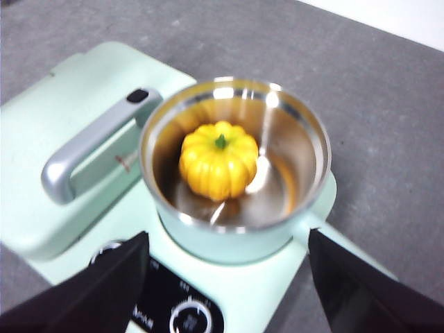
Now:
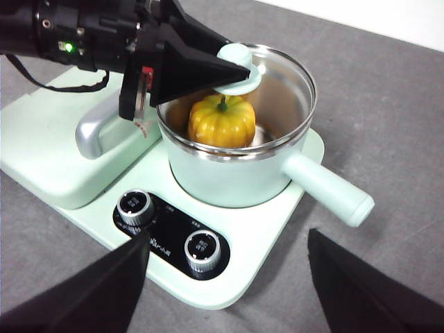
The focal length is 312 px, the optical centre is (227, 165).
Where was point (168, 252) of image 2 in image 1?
[150, 323]
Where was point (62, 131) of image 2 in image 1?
[29, 164]
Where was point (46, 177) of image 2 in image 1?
[8, 227]
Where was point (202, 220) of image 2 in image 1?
[192, 282]
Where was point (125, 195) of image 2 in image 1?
[101, 250]
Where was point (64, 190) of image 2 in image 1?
[28, 244]
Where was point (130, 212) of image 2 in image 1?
hidden
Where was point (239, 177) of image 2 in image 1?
[238, 245]
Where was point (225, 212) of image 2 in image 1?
[219, 270]
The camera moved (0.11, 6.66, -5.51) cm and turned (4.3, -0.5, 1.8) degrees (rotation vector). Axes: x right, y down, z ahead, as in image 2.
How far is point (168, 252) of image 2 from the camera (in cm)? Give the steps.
In image 1: (150, 323)
Lens distortion: small
Corrected for the turn = (150, 323) rotated by (-4.3, 0.5, -1.8) degrees = (155, 356)
Parallax in y = 356 - 252 = 104 px
Pixels from centre = 356 - 165 = 191 px
Depth = (focal length * move down - pixels from centre * move ahead) / parallax = (312 * 6.66 - 191 * (-5.51)) / 104 = (2077.92 - (-1052.41)) / 104 = 3130.33 / 104 = 30.1 cm
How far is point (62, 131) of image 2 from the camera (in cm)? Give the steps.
In image 1: (29, 164)
Lens distortion: small
Corrected for the turn = (29, 164) rotated by (-4.3, 0.5, -1.8) degrees = (33, 194)
Parallax in y = 194 - 131 = 63 px
Pixels from centre = 194 - 165 = 29 px
Depth = (focal length * move down - pixels from centre * move ahead) / parallax = (312 * 6.66 - 29 * (-5.51)) / 63 = (2077.92 - (-159.79)) / 63 = 2237.71 / 63 = 35.5 cm
